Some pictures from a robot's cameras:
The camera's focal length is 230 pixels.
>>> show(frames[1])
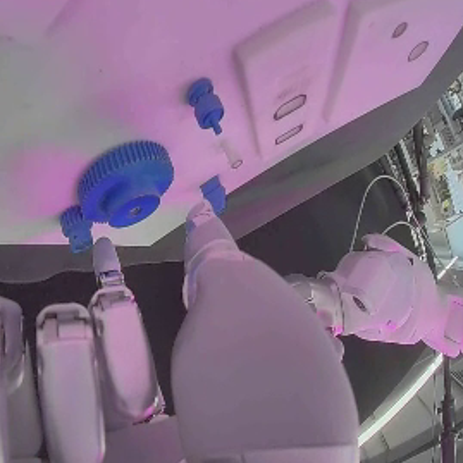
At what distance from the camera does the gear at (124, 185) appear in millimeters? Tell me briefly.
Depth: 118 mm.
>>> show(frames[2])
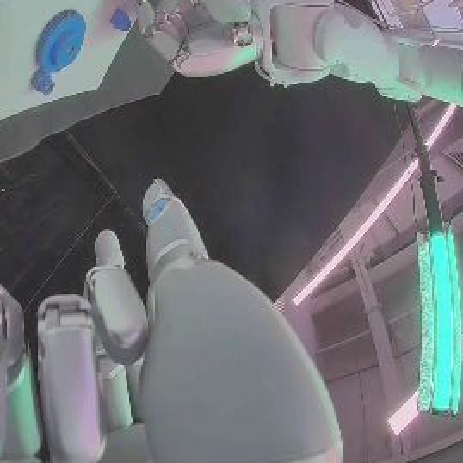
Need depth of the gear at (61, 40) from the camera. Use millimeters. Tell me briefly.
Close to 167 mm.
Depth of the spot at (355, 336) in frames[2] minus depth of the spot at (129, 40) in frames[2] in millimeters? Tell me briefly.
2288 mm.
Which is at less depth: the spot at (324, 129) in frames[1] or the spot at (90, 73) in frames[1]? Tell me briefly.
Should be the spot at (90, 73) in frames[1].
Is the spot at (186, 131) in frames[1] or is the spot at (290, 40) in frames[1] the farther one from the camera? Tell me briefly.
My answer is the spot at (186, 131) in frames[1].
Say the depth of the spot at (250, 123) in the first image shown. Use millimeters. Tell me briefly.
I'd say 160 mm.
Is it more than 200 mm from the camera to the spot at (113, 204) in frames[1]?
No
